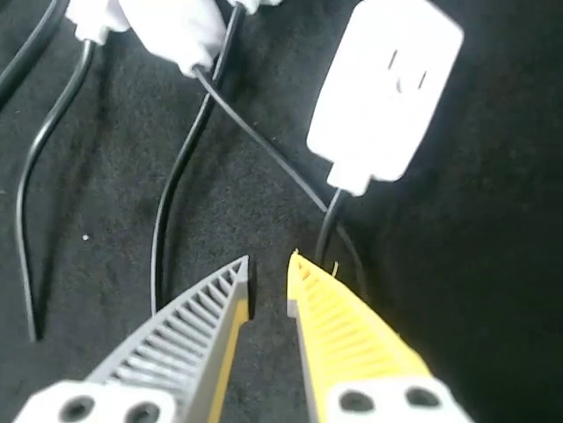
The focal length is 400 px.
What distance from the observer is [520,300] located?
0.403 ft

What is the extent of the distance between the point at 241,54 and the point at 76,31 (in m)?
0.068

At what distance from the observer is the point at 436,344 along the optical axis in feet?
0.423

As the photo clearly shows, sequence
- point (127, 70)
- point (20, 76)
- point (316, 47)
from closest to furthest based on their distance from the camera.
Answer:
1. point (20, 76)
2. point (316, 47)
3. point (127, 70)

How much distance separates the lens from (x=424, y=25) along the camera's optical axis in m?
0.117

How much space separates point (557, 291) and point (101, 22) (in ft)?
0.604

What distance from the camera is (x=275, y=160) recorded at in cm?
14.6

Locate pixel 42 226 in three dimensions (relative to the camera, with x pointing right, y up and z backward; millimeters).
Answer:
(-100, -9, -175)

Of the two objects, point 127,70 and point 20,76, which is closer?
point 20,76

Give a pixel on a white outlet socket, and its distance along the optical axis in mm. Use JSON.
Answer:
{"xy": [386, 87], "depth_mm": 119}

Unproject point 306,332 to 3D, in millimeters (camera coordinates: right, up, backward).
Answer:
(8, -31, -98)

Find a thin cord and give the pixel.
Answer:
(189,150)

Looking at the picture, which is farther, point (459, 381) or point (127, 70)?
point (127, 70)

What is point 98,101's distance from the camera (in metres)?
0.169

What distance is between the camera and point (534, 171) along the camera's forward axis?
0.403 feet

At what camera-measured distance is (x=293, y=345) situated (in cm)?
14.2

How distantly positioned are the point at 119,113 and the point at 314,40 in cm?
8.4

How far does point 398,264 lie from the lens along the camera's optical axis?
0.133 metres

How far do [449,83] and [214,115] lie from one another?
0.083 metres
